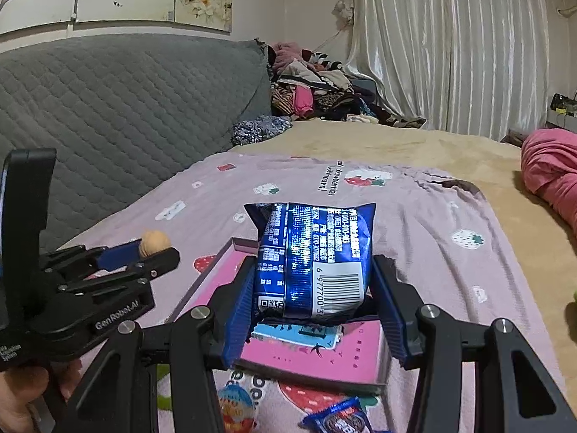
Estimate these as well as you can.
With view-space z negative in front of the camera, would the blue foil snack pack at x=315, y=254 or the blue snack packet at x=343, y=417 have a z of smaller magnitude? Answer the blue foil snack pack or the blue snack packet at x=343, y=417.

the blue foil snack pack

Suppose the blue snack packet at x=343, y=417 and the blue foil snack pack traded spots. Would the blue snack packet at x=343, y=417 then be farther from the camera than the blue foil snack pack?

no

